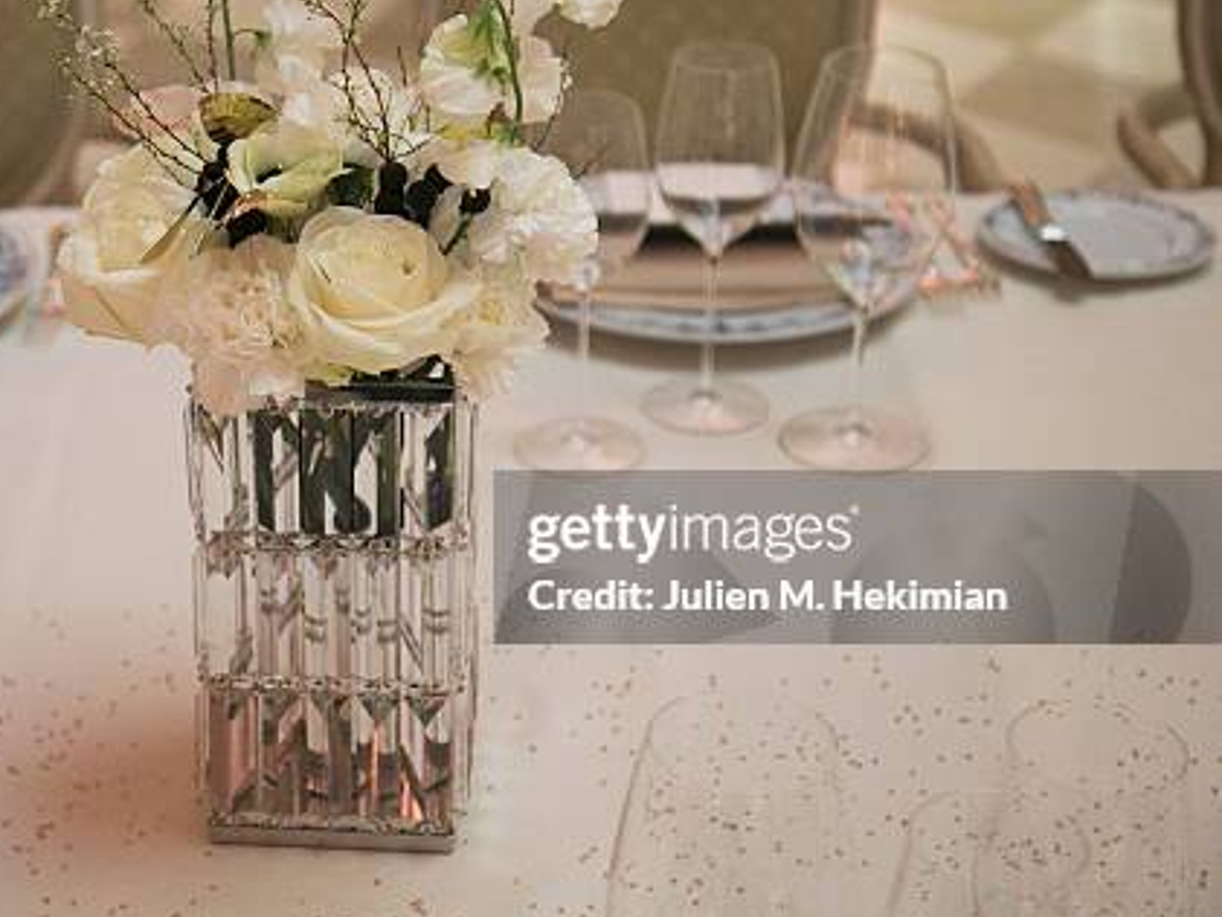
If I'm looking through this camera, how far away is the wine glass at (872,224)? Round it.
2.00 m
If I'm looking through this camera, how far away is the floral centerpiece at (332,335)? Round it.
1.55 m
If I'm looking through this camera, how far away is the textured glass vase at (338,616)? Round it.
1.68 m
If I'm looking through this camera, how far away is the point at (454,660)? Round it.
1.68 m
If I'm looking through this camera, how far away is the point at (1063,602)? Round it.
1.86 m
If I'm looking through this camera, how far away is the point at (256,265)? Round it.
1.58 m
